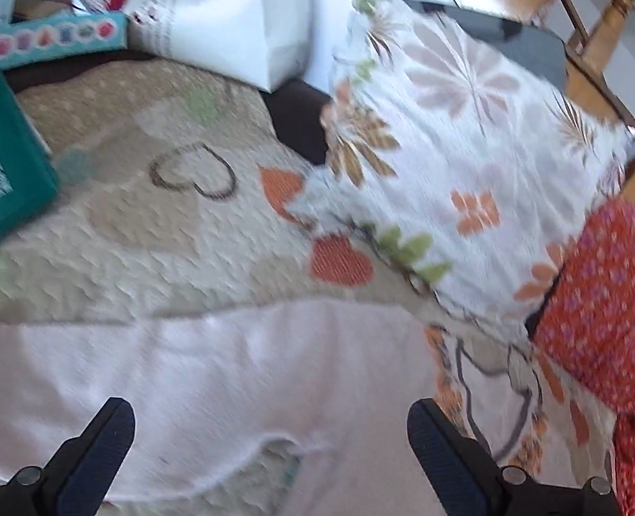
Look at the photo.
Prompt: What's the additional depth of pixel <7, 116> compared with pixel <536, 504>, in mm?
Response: 152 mm

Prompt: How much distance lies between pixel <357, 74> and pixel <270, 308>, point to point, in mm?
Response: 366 mm

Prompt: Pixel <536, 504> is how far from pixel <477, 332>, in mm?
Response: 451 mm

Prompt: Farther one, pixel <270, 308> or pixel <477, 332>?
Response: Pixel <477, 332>

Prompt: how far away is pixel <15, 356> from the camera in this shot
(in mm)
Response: 161 mm

